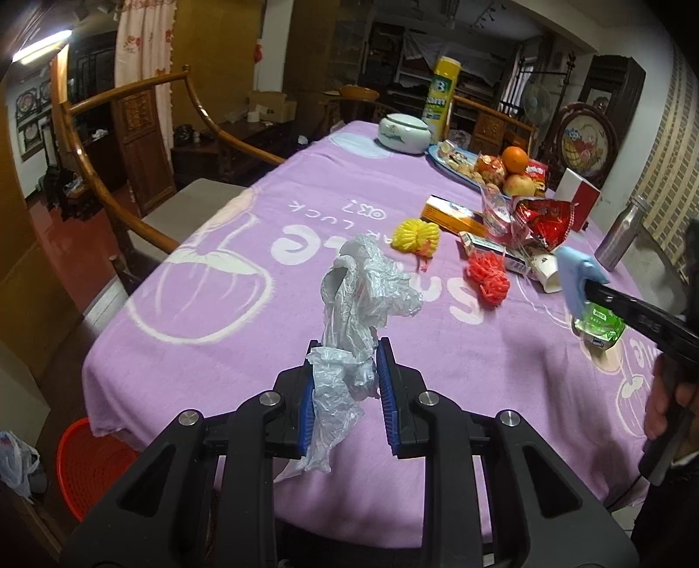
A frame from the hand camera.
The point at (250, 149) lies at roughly 831 millimeters from the camera.
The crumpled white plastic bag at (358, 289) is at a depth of 123 millimeters.
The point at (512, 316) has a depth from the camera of 270 millimeters.
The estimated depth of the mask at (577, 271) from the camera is 163 millimeters.
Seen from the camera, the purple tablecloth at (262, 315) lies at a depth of 220 millimeters.
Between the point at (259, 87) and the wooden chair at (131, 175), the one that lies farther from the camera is the point at (259, 87).
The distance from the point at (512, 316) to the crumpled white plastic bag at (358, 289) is 239 millimeters.
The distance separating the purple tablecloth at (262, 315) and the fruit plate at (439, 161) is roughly 529 millimeters.
